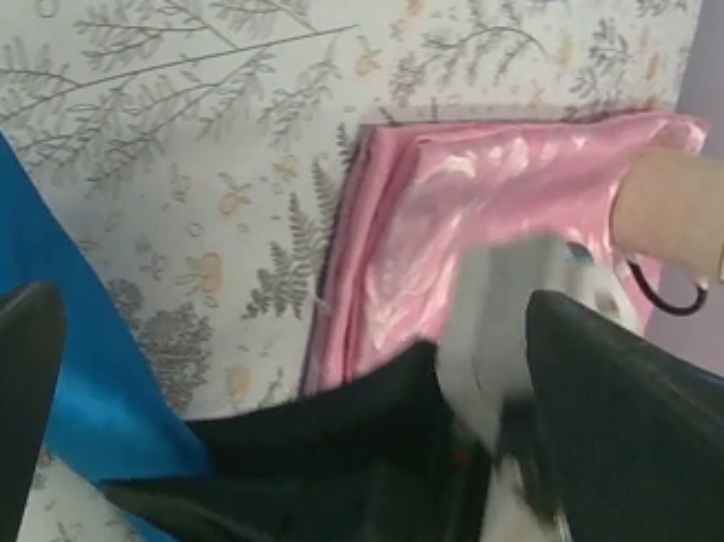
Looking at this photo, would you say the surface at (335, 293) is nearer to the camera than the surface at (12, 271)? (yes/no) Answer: No
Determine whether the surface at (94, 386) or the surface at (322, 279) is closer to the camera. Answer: The surface at (94, 386)
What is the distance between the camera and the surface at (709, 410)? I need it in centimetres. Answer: 9.5 centimetres
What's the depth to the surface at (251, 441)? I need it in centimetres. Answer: 27.5 centimetres
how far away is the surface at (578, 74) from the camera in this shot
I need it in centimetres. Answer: 54.6 centimetres
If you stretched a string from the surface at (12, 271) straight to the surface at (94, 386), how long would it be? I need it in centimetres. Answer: 4.7 centimetres
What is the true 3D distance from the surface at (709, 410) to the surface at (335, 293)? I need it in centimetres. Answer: 29.1 centimetres
